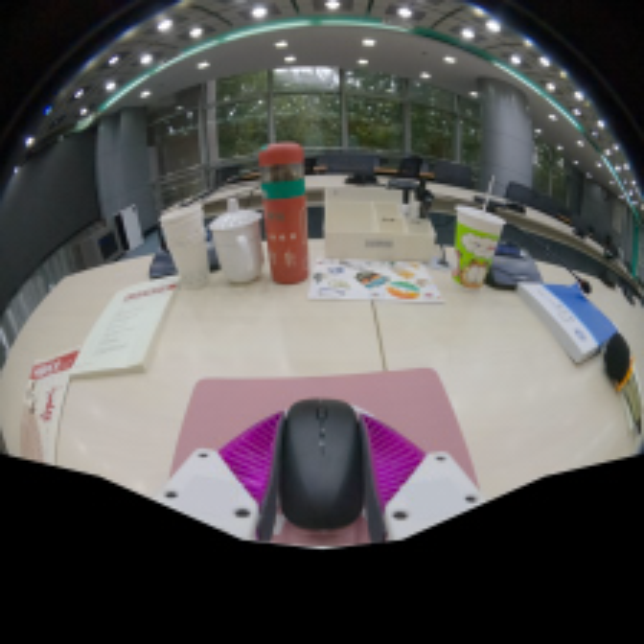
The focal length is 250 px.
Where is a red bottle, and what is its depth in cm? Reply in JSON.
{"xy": [280, 165], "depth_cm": 29.3}
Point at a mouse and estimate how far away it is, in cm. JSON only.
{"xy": [320, 478], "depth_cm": 10.6}
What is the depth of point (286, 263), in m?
0.379
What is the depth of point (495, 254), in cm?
42.3
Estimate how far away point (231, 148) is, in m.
3.832
